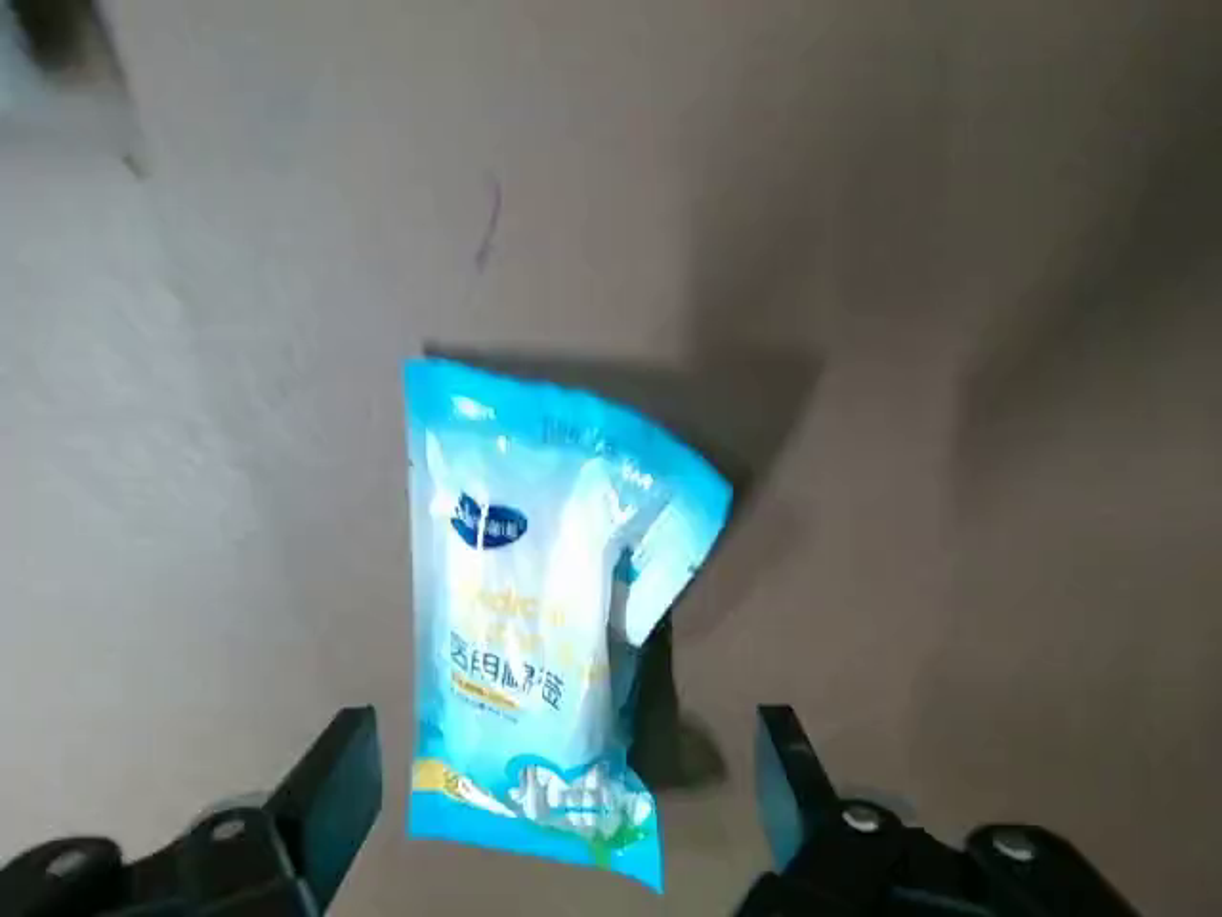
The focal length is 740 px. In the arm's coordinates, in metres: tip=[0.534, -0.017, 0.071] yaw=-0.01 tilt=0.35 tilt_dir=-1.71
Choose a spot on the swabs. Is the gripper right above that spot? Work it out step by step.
Swabs: at (547, 612)
Spot straight below the gripper: (591, 577)
Offset right in the picture ≈ -0.013 m
Offset up in the picture ≈ -0.013 m
Picture right, in the arm's axes = (cos(yaw), sin(yaw)) = (cos(-0.01), sin(-0.01)) = (1.000, -0.010)
Picture up, in the arm's axes = (-sin(yaw), cos(yaw)) = (0.010, 1.000)
Move = offset right * picture right + offset up * picture up = -0.013 * (1.000, -0.010) + (-0.013) * (0.010, 1.000) = (-0.013, -0.013) m
Goal = tip + move = (0.534, -0.017) + (-0.013, -0.013) = (0.521, -0.030) m
Length of the move = sqrt((-0.013)^2 + (-0.013)^2) = 0.018 m
Lined up (within 0.02 m)? 0.018 < 0.02, so yes
